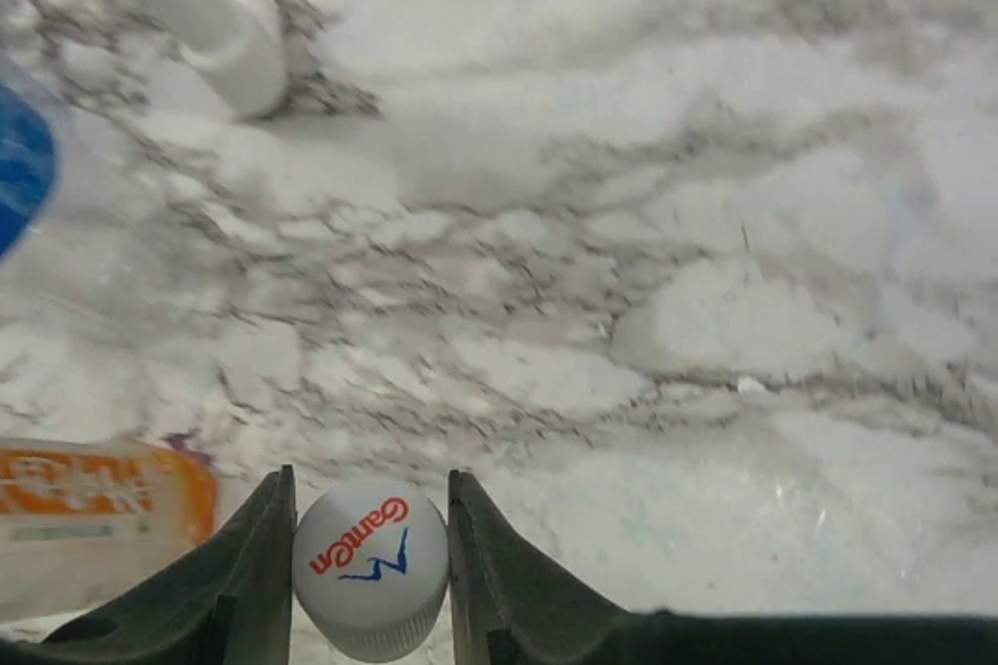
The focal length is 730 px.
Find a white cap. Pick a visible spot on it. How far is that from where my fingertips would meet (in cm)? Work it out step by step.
Where the fingertips would meet: at (380, 493), depth ≈ 14.9 cm
White cap: at (372, 541), depth ≈ 13.2 cm
Ahead = object depth − fingertip depth = 13.2 − 14.9 = -1.7 cm
Right of the fingertips ≈ -0.1 cm
Down from the fingertips ≈ 0.7 cm
Total distance = √(ahead² + right² + down²) = √((-1.7)² + (-0.1)² + 0.7²) = 1.8 cm
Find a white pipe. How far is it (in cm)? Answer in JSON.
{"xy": [227, 21], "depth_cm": 28.2}
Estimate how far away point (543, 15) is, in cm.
31.1
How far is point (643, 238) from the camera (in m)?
0.286
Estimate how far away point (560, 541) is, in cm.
27.7
